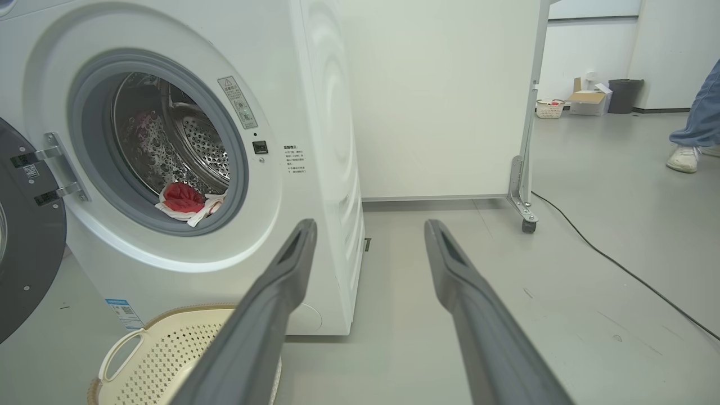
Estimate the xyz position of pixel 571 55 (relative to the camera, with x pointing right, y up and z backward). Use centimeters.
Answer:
(166.5, 132.0, -210.0)

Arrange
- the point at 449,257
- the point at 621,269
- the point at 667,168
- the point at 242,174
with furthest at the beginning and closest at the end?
the point at 667,168 → the point at 621,269 → the point at 242,174 → the point at 449,257

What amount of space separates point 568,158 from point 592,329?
117.5cm

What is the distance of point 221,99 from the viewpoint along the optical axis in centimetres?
39.3

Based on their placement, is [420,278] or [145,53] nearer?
[145,53]

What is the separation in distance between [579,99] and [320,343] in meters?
2.686

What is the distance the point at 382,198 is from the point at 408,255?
0.267 m

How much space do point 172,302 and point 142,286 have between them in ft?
0.224

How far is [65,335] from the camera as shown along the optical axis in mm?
700

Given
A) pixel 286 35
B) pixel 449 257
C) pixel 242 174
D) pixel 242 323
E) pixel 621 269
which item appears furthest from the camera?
pixel 621 269

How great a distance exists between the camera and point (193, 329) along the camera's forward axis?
0.570m

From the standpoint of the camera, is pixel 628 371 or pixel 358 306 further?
pixel 358 306

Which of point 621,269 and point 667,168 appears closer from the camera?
point 621,269

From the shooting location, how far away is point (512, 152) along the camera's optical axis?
88.3 cm

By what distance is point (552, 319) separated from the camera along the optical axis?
584mm

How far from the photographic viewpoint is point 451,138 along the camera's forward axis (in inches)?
35.00

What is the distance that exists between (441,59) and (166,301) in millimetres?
934

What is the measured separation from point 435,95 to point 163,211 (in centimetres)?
77.3

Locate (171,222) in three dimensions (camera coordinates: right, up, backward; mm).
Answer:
(-356, 3, -522)

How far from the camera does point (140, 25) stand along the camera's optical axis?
13.92 inches

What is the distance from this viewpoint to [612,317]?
564mm

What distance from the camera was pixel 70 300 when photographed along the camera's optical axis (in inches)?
32.56

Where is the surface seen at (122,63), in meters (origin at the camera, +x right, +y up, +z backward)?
(-0.338, 0.229, -0.382)
